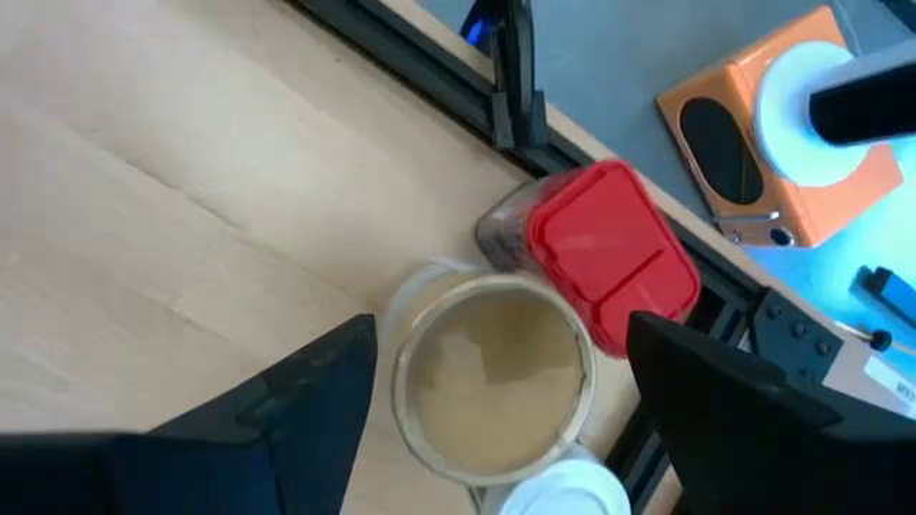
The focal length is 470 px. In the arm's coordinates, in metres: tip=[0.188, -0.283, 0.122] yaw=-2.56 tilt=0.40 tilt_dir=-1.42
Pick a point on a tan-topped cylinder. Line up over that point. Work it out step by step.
Tan-topped cylinder: at (493, 374)
Spot straight below the gripper: (480, 324)
Gap right in the picture ~ 0.004 m
Gap up in the picture ~ -0.014 m
Picture right, in the arm's axes = (cos(yaw), sin(yaw)) = (cos(-2.56), sin(-2.56)) = (-0.836, -0.549)
Picture up, in the arm's axes = (-sin(yaw), cos(yaw)) = (0.549, -0.836)
Move = gap right * picture right + gap up * picture up = 0.004 * (-0.836, -0.549) + (-0.014) * (0.549, -0.836) = (-0.011, 0.010) m
Target = tip + move = (0.188, -0.283) + (-0.011, 0.010) = (0.177, -0.273) m
Length of the move = sqrt((-0.011)**2 + 0.010**2) = 0.015 m
Lined up already (within 0.02 m)? 0.015 < 0.02, so yes
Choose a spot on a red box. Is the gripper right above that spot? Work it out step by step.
Red box: at (613, 272)
Spot straight below the gripper: (480, 324)
Gap right in the picture ~ 0.054 m
Gap up in the picture ~ 0.013 m
Picture right, in the arm's axes = (cos(yaw), sin(yaw)) = (cos(-2.56), sin(-2.56)) = (-0.836, -0.549)
Picture up, in the arm's axes = (-sin(yaw), cos(yaw)) = (0.549, -0.836)
Move = gap right * picture right + gap up * picture up = 0.054 * (-0.836, -0.549) + 0.013 * (0.549, -0.836) = (-0.038, -0.041) m
Target = tip + move = (0.188, -0.283) + (-0.038, -0.041) = (0.150, -0.324) m
Length of the move = sqrt((-0.038)**2 + (-0.041)**2) = 0.056 m
Lined up (within 0.02 m)? 0.056 >= 0.02, so no
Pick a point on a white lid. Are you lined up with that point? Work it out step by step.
White lid: at (557, 492)
Spot straight below the gripper: (480, 324)
Gap right in the picture ~ 0.024 m
Gap up in the picture ~ -0.051 m
Picture right, in the arm's axes = (cos(yaw), sin(yaw)) = (cos(-2.56), sin(-2.56)) = (-0.836, -0.549)
Picture up, in the arm's axes = (-sin(yaw), cos(yaw)) = (0.549, -0.836)
Move = gap right * picture right + gap up * picture up = 0.024 * (-0.836, -0.549) + (-0.051) * (0.549, -0.836) = (-0.048, 0.029) m
Target = tip + move = (0.188, -0.283) + (-0.048, 0.029) = (0.140, -0.254) m
Length of the move = sqrt((-0.048)**2 + 0.029**2) = 0.056 m
Lined up (within 0.02 m)? 0.056 >= 0.02, so no
